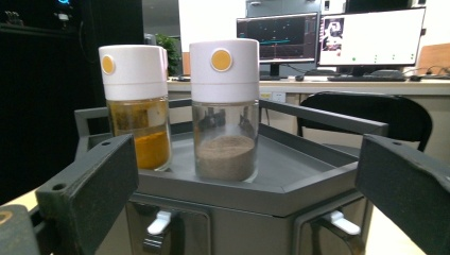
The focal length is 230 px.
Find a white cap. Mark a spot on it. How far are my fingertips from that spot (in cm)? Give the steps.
Where the fingertips would meet: pixel (242, 141), depth ≈ 11.2 cm
White cap: pixel (133, 63), depth ≈ 21.5 cm
Forward = object depth − fingertip depth = 21.5 − 11.2 = 10.3 cm
Right of the fingertips ≈ -9.4 cm
Down from the fingertips ≈ -6.7 cm
Straight-line distance = √(forward² + right² + down²) = √(10.3² + (-9.4)² + (-6.7)²) = 15.5 cm
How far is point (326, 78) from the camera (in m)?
1.678
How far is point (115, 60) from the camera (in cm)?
21.2
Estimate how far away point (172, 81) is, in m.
1.754
